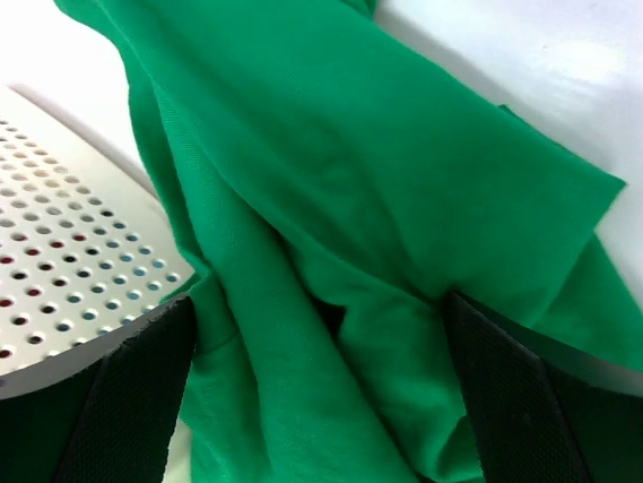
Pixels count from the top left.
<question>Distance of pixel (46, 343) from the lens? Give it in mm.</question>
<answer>156 millimeters</answer>
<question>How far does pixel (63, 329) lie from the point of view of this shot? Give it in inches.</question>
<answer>6.5 inches</answer>
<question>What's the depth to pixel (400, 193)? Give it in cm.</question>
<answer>12.6 centimeters</answer>
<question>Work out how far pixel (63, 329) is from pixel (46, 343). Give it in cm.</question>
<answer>1.0 centimeters</answer>
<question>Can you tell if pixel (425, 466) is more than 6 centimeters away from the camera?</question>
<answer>yes</answer>
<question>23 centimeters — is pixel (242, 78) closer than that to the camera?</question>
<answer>yes</answer>
